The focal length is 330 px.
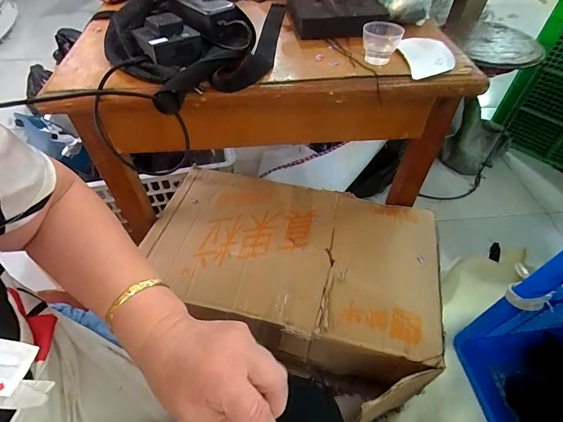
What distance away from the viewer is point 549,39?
1.038m

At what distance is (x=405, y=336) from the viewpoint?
51.7 cm

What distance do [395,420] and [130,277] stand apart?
0.639 meters

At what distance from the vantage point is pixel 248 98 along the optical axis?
44.6cm

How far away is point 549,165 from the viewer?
125.2 cm

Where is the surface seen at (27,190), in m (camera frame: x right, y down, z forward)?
(-0.204, -0.017, 0.262)

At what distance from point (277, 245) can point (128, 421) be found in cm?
35.2

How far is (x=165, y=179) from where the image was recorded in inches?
30.72

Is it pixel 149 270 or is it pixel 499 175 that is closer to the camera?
pixel 149 270

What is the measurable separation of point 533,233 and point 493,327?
0.482 metres

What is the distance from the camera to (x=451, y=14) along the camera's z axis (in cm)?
102.5

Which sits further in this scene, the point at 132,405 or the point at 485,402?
the point at 485,402

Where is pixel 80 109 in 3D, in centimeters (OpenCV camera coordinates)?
(-27.2, -13.7, 44.0)

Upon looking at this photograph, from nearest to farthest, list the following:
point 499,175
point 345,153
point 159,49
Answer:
point 159,49 → point 345,153 → point 499,175

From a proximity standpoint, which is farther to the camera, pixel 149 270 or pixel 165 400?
pixel 149 270

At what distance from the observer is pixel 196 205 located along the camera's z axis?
0.679m

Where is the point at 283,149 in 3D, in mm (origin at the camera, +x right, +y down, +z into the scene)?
(7, -210, 1108)

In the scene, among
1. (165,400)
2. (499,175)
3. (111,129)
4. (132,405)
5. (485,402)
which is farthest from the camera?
(499,175)

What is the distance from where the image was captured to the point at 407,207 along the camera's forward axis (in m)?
0.682

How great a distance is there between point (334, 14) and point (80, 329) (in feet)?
1.846

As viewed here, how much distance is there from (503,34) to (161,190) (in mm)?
1028

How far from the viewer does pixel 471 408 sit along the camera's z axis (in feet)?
2.300

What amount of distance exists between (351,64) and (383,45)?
0.180 ft
